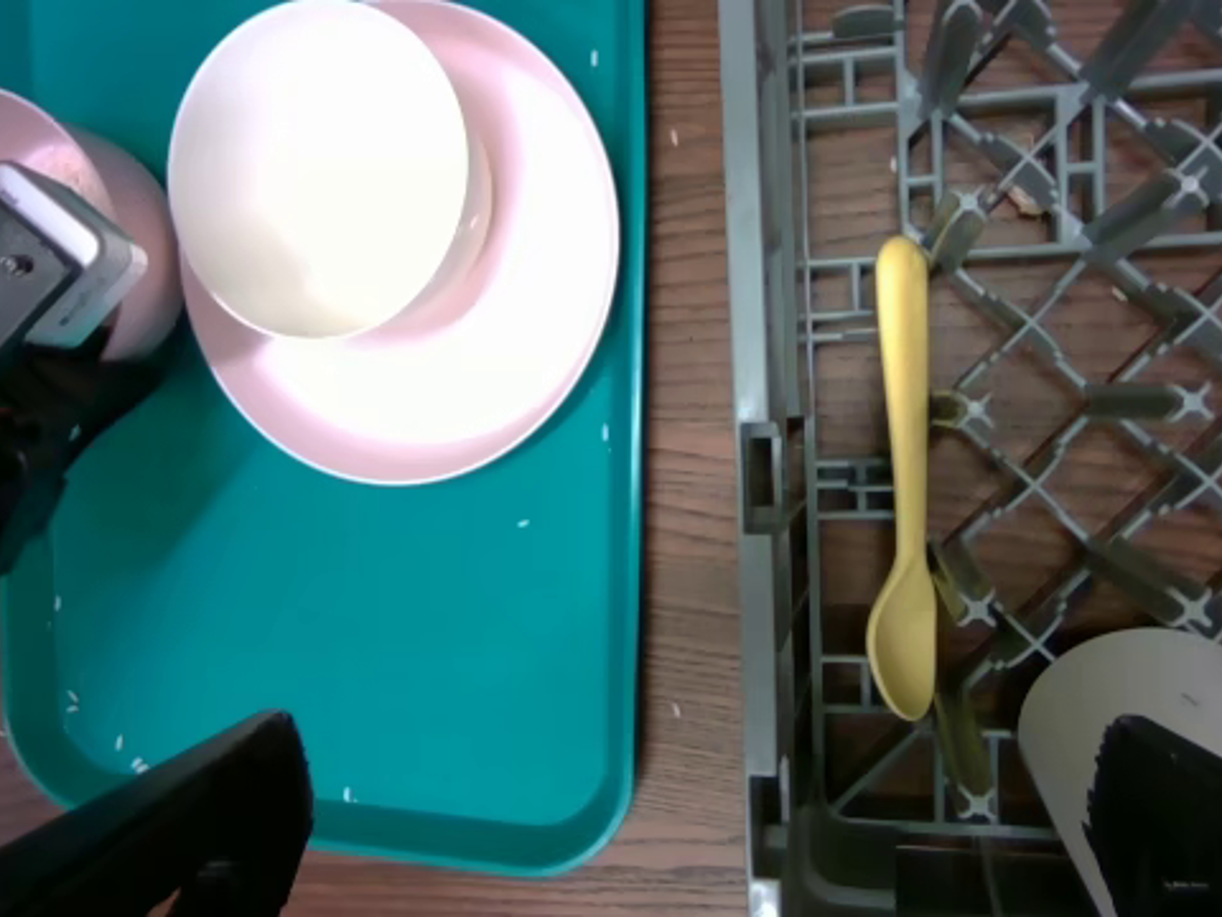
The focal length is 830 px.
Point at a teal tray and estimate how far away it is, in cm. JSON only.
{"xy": [238, 587], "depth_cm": 36.5}
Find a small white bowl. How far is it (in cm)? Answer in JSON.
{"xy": [329, 169], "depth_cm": 33.8}
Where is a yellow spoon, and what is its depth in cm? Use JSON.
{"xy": [899, 638], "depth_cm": 26.0}
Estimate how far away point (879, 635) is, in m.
0.253
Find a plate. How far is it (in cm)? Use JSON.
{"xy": [395, 406], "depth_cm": 34.1}
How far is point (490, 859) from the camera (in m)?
0.335
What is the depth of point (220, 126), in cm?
31.7
